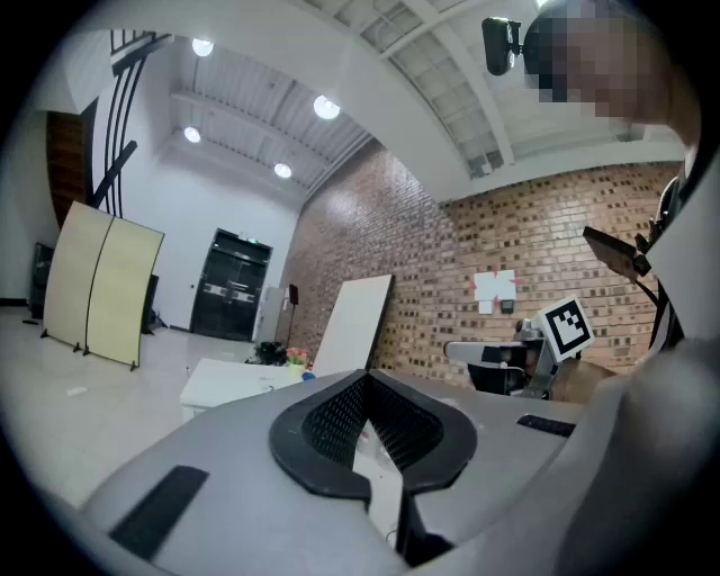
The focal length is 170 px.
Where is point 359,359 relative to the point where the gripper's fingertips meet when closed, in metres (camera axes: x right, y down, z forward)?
(-0.051, 0.659, 1.445)

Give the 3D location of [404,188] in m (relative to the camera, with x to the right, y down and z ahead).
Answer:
(0.545, -1.312, 2.083)

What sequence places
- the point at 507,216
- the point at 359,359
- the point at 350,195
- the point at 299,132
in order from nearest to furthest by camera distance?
1. the point at 507,216
2. the point at 359,359
3. the point at 350,195
4. the point at 299,132

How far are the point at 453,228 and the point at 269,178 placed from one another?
668.3 centimetres

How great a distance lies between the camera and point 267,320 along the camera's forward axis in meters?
4.411

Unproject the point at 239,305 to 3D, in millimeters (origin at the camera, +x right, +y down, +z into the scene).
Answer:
(-3947, 635, 4655)

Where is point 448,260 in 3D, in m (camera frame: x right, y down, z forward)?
(0.747, -0.222, 1.410)

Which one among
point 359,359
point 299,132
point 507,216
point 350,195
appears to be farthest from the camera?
point 299,132

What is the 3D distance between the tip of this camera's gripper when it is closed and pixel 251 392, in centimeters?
94.4

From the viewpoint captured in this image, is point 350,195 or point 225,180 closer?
point 350,195

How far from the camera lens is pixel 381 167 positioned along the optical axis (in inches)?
104.83

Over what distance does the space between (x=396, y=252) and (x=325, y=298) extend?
1.510m

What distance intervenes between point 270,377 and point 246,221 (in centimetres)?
581.6

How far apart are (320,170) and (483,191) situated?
224.35 inches

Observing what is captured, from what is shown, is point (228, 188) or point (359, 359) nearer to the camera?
point (359, 359)

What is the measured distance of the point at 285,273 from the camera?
17.441ft

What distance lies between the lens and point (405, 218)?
1.935 m

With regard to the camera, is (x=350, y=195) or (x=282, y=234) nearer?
(x=350, y=195)

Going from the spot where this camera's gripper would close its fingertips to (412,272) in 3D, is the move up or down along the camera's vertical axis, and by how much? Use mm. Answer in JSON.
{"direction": "up", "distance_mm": 181}

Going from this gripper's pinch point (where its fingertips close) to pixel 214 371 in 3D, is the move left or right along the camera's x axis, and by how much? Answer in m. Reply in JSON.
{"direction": "left", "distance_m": 0.881}

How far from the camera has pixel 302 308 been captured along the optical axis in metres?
3.495

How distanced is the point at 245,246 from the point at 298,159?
343.1 cm

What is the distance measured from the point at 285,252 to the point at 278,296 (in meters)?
1.924

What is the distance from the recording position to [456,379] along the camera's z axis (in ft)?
3.604

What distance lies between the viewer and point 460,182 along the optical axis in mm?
1290

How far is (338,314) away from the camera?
2.183 meters

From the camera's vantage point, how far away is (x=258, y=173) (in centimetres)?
489.1
